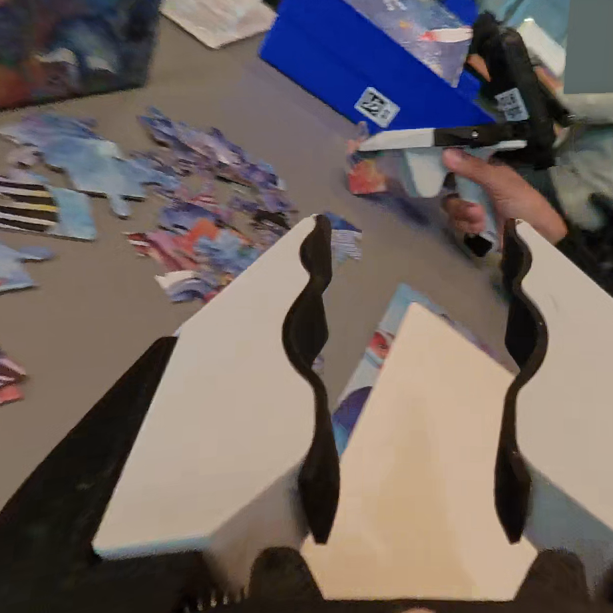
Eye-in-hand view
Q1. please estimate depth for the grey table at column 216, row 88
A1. 0.466 m

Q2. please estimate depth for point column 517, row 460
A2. 0.071 m

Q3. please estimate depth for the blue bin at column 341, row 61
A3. 0.572 m

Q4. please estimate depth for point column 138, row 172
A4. 0.328 m

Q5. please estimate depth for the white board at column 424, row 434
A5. 0.294 m

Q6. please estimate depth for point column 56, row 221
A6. 0.270 m

